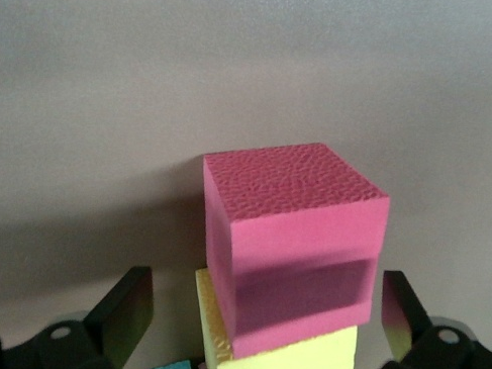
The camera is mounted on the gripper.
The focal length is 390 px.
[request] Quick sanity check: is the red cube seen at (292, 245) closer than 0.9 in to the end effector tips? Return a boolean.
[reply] False
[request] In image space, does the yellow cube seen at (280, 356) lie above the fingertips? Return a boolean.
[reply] False
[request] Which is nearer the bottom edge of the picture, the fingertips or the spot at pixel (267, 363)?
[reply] The spot at pixel (267, 363)
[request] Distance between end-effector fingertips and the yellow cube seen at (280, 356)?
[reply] Around 2.6 cm
